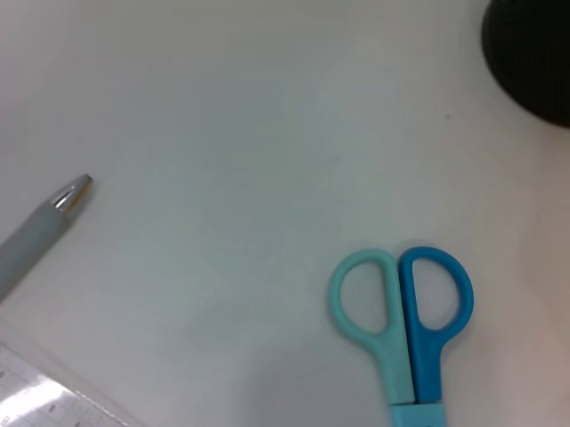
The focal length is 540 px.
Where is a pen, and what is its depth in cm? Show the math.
Pixel: (50, 220)
Edge pixels: (26, 220), (52, 244)
Size in pixels = √((52 − 26)² + (244 − 220)²) = 35 px
True size ≈ 1.2 cm
Depth = focal length × true size ÷ size in pixels = 540 × 1.2 ÷ 35 = 18.5 cm
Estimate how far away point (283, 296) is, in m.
0.195
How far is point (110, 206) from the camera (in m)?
0.202
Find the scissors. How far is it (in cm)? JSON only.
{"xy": [404, 350], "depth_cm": 18.9}
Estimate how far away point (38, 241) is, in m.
0.190
